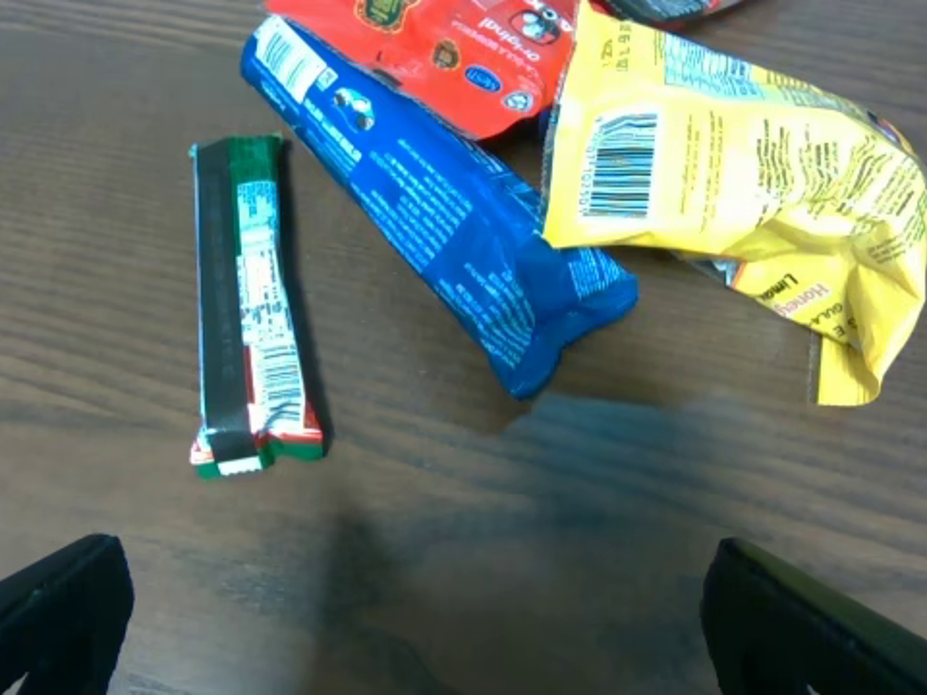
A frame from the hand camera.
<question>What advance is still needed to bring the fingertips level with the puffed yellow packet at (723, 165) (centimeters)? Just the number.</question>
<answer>11.3</answer>
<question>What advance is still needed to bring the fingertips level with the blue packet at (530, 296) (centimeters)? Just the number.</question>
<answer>10.3</answer>
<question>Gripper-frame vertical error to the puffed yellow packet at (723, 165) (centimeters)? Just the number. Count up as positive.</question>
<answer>4.1</answer>
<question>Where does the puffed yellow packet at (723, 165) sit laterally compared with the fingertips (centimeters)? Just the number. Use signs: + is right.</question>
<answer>9.0</answer>
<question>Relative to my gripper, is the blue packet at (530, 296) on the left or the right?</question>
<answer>right</answer>
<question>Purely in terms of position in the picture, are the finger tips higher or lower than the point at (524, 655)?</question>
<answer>higher</answer>
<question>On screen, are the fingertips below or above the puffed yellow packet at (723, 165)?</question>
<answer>below</answer>
